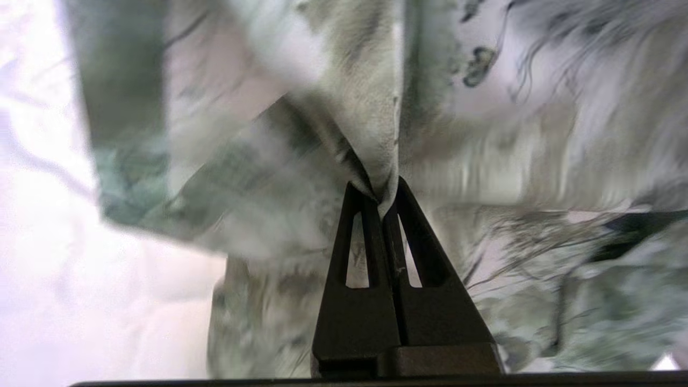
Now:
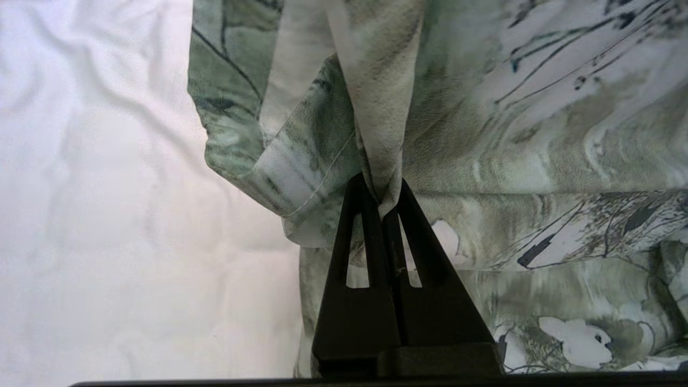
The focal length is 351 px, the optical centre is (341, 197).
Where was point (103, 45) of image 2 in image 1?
[19, 108]
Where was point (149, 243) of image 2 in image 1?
[62, 303]
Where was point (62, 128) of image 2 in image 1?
out of view
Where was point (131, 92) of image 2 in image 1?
[49, 154]
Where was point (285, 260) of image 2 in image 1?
[203, 309]
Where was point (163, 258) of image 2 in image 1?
[76, 317]
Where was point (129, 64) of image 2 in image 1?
[48, 126]
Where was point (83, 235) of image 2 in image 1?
out of view
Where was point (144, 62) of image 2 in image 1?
[64, 123]
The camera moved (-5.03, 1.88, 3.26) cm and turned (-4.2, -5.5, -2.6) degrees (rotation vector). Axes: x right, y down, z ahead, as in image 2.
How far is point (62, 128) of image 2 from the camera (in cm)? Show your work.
In image 1: out of view, so can't triangulate
Depth by eye ≈ 29.7 cm
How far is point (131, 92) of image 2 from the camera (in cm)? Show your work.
In image 1: (49, 154)
Lens distortion: small
With the camera's turn undone = (49, 154) rotated by (4.2, 5.5, 2.6) degrees = (101, 120)
Shift in x = 101 - 131 = -30 px
Pixels from centre = 101 - 341 = -240 px
Depth = (focal length × move right - pixels from centre × move ahead) / shift = (351 × (-5.03) - (-240) × 3.26) / (-30) = (-1765.53 - (-782.4)) / (-30) = -983.13 / (-30) = 32.8 cm
